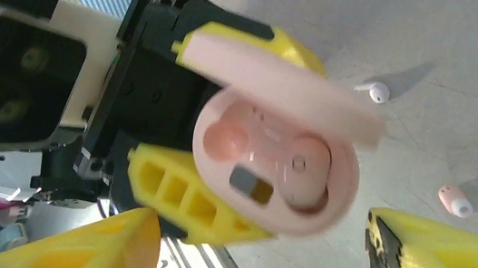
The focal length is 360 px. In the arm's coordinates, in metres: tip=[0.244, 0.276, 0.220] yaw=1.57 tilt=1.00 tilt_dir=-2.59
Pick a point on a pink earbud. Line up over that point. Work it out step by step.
Pink earbud: at (455, 203)
Going straight down, the gripper lands at: (302, 225)
Gap right in the picture ≈ 0.006 m
Gap up in the picture ≈ 0.009 m
Picture right, in the arm's axes = (cos(yaw), sin(yaw)) = (cos(1.57), sin(1.57)) = (0.001, 1.000)
Picture up, in the arm's axes = (-sin(yaw), cos(yaw)) = (-1.000, 0.001)
Move = gap right · picture right + gap up · picture up = 0.006 · (0.001, 1.000) + 0.009 · (-1.000, 0.001) = (-0.009, 0.006) m
New position = tip + move = (0.244, 0.276) + (-0.009, 0.006) = (0.235, 0.282) m
Distance to move = √((-0.009)² + 0.006²) = 0.011 m
Lined up before moving (within 0.02 m)? 0.011 < 0.02, so yes
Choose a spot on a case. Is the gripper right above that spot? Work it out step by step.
Case: at (274, 164)
Going straight down, the gripper lands at: (302, 225)
Gap right in the picture ≈ -0.006 m
Gap up in the picture ≈ 0.018 m
Picture right, in the arm's axes = (cos(yaw), sin(yaw)) = (cos(1.57), sin(1.57)) = (0.001, 1.000)
Picture up, in the arm's axes = (-sin(yaw), cos(yaw)) = (-1.000, 0.001)
Move = gap right · picture right + gap up · picture up = -0.006 · (0.001, 1.000) + 0.018 · (-1.000, 0.001) = (-0.018, -0.006) m
New position = tip + move = (0.244, 0.276) + (-0.018, -0.006) = (0.226, 0.270) m
Distance to move = √((-0.018)² + (-0.006)²) = 0.019 m
Lined up (within 0.02 m)? 0.019 < 0.02, so yes
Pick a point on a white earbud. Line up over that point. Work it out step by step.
White earbud: at (378, 92)
Going straight down, the gripper lands at: (302, 225)
Gap right in the picture ≈ -0.038 m, after correcting for the viewing angle (in raw pixels, the point is right of the landing spot)
Gap up in the picture ≈ 0.098 m
Picture right, in the arm's axes = (cos(yaw), sin(yaw)) = (cos(1.57), sin(1.57)) = (0.001, 1.000)
Picture up, in the arm's axes = (-sin(yaw), cos(yaw)) = (-1.000, 0.001)
Move = gap right · picture right + gap up · picture up = -0.038 · (0.001, 1.000) + 0.098 · (-1.000, 0.001) = (-0.098, -0.038) m
New position = tip + move = (0.244, 0.276) + (-0.098, -0.038) = (0.146, 0.238) m
Distance to move = √((-0.098)² + (-0.038)²) = 0.105 m
Lined up before moving (within 0.02 m)? 0.105 ≥ 0.02, so no
